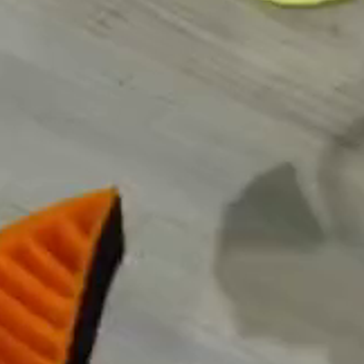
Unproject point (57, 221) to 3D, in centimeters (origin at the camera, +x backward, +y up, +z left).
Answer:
(-19.8, -0.9, 2.9)

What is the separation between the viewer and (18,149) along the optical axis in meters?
0.372

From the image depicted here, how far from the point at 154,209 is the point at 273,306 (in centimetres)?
6.5

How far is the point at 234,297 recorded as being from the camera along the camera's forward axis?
1.152ft

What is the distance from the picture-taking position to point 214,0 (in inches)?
13.50

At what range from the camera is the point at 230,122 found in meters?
0.345

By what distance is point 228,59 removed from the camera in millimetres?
343

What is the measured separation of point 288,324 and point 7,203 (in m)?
0.134

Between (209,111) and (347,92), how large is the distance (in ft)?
0.191

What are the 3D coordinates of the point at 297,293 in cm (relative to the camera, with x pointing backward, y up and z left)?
(-34.3, -4.7, -4.9)

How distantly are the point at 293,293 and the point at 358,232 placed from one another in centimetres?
3.8

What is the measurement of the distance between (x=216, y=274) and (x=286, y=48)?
0.100m

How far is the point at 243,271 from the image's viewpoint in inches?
13.74

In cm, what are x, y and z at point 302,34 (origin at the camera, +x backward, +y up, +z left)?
(-33.4, 6.1, -5.0)

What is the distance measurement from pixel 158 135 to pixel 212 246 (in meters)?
0.052

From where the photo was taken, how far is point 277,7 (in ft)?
1.102

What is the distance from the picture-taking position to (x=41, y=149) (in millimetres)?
369

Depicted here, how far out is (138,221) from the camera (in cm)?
36.0
